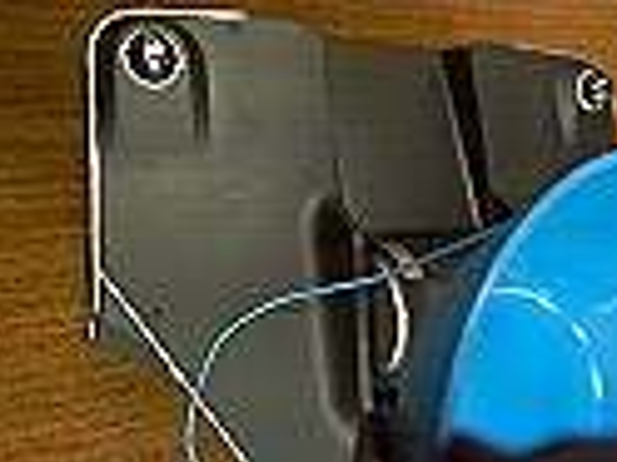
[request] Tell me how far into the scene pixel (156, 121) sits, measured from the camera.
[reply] about 41.9 centimetres
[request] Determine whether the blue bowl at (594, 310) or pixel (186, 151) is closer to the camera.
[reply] the blue bowl at (594, 310)
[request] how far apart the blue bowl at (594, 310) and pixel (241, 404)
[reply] about 29.7 centimetres
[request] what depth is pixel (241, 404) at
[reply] about 39.3 centimetres
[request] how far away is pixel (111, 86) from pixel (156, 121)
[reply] about 4.8 centimetres
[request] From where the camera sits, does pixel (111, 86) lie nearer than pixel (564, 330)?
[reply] no
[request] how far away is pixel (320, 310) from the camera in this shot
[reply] about 41.8 centimetres
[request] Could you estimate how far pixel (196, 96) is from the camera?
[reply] about 43.2 centimetres
